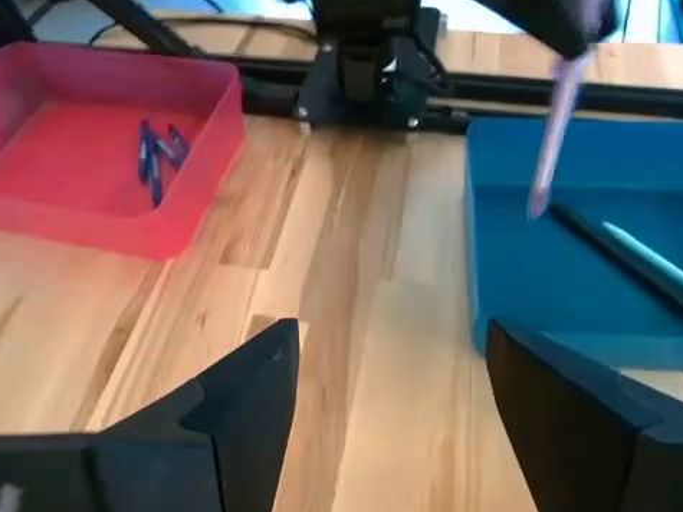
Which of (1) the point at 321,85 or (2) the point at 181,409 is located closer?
(2) the point at 181,409

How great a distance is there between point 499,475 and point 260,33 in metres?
0.539

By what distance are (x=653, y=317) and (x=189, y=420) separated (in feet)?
1.239

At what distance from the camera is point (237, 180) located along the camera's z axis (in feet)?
1.446

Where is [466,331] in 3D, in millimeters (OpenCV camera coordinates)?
(93, 56, 342)

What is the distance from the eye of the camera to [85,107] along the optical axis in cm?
50.7

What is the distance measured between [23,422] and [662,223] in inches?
20.16

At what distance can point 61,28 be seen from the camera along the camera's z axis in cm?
55.9

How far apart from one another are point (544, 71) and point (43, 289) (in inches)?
20.91

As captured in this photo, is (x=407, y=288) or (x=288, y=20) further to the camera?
(x=288, y=20)

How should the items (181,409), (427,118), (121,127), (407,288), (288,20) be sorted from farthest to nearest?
(288,20) > (121,127) > (427,118) > (407,288) > (181,409)

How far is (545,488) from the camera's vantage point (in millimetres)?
79

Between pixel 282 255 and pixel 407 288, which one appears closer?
pixel 407 288

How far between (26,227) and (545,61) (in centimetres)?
54.4

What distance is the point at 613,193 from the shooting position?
15.82 inches

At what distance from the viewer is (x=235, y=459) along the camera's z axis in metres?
0.066

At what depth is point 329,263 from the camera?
38.3 cm

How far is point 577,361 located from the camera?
0.079m

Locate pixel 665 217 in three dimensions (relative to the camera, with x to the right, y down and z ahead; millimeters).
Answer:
(274, -32, 384)

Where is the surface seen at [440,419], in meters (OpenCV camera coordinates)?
(0.066, 0.109, 0.308)

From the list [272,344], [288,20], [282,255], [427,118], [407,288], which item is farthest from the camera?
[288,20]

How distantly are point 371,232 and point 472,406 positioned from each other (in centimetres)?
16.2

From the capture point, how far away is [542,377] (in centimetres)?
7.8
